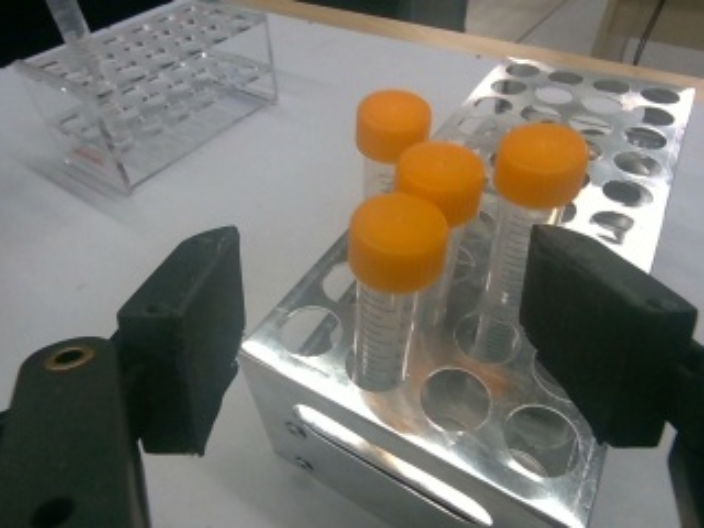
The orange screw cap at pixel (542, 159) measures 2.0 cm across.
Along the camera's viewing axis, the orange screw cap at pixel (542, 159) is 11.0 cm out.
